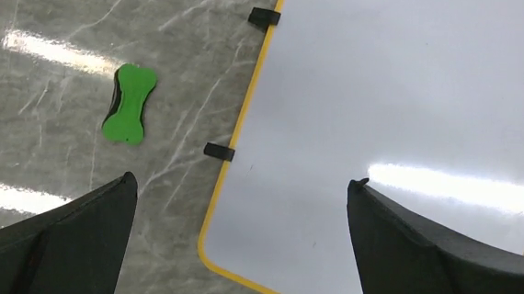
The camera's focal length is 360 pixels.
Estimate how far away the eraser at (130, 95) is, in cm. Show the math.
Physical size ≈ 7.4 cm
Endpoints: (120, 142), (138, 66)
Size in the image = √((138 − 120)² + (142 − 66)²) = 78 px
Depth = focal length × physical size / size in the image = 360 × 7.4 / 78 = 34.2 cm
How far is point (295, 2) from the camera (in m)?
0.369
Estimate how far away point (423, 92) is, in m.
0.343
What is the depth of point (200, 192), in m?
0.387
